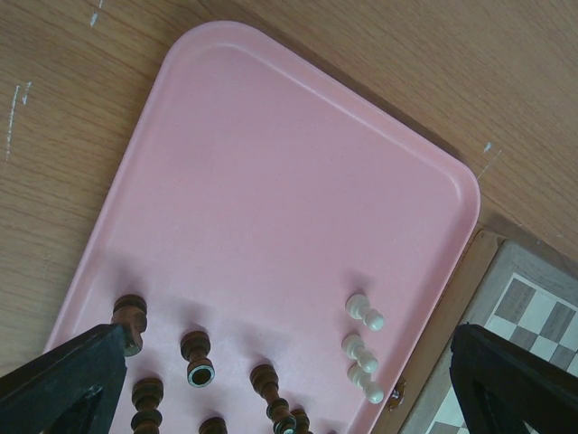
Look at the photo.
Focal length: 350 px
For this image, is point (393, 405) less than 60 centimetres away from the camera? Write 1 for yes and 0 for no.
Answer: 1
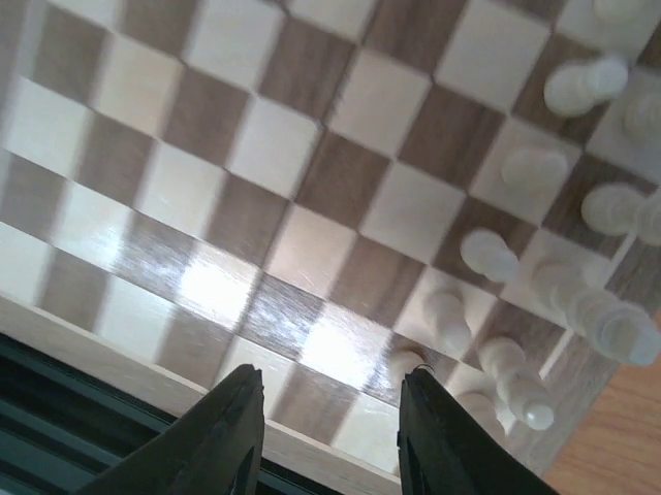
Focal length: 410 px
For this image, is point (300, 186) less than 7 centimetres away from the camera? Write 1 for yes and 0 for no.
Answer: 0
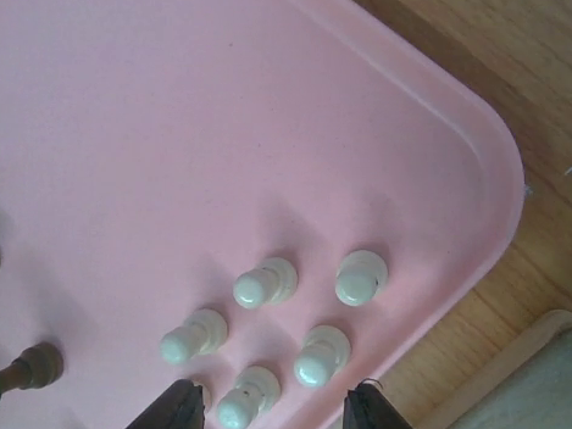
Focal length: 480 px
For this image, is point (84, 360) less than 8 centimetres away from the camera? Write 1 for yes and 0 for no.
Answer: 0
